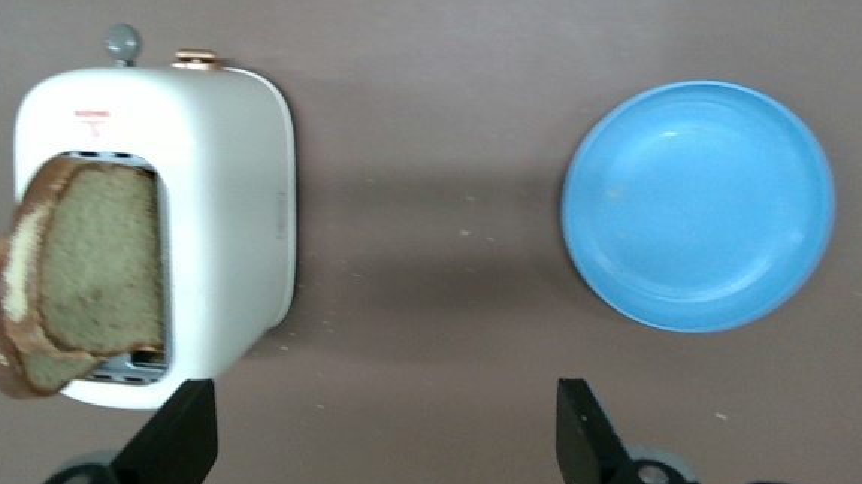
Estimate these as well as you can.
Quick one, camera's view: which side of the white toaster at [227, 182] is closer to the gripper, left or right?
right
Which vertical line of a 3x3 composition grid lies farther from the blue plate at [699, 205]: left or right?
left
